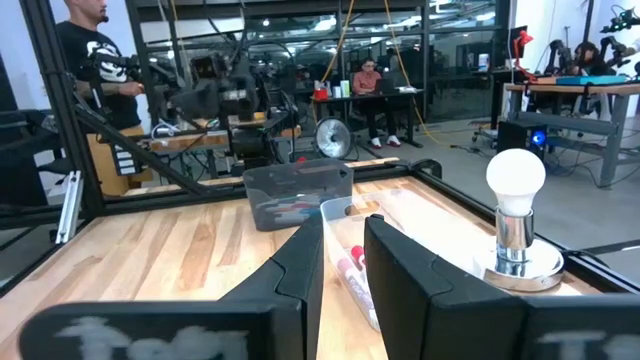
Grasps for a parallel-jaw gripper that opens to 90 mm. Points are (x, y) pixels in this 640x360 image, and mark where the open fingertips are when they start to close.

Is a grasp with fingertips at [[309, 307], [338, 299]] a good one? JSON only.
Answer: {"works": false, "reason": "misses"}

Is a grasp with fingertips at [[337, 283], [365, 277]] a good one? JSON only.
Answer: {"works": true}

